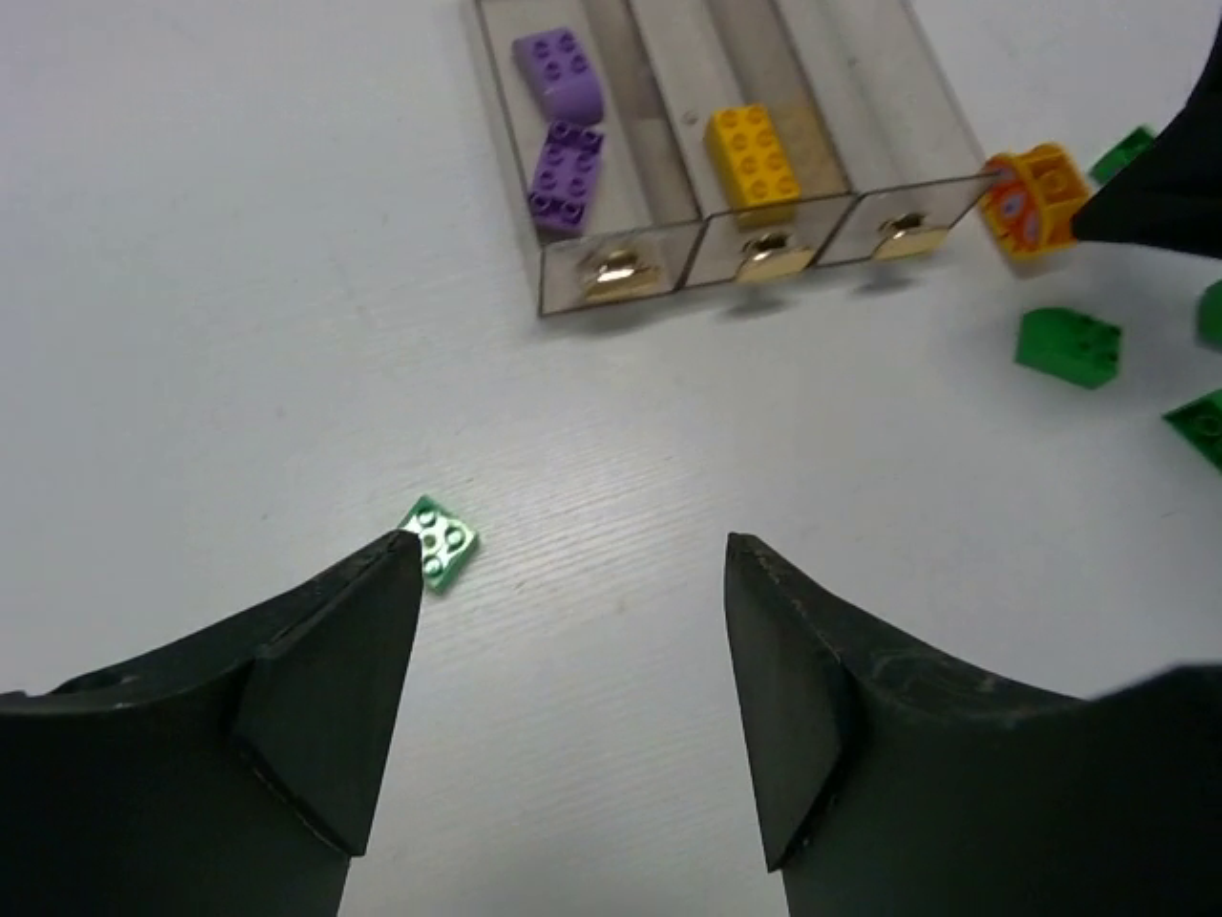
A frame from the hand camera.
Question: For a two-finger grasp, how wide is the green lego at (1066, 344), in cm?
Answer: around 3.6 cm

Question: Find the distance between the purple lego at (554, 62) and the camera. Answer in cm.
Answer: around 41.6 cm

